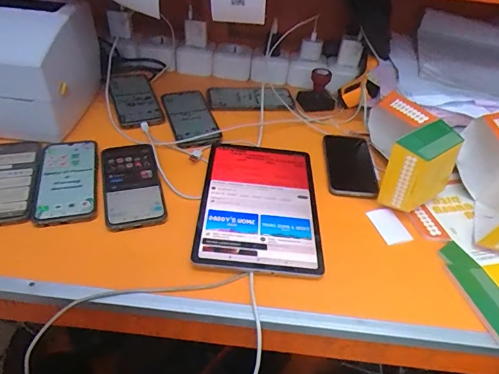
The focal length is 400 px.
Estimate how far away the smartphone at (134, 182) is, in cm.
57.7
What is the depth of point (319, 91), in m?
0.754
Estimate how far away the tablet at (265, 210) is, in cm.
57.2
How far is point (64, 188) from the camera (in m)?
0.566
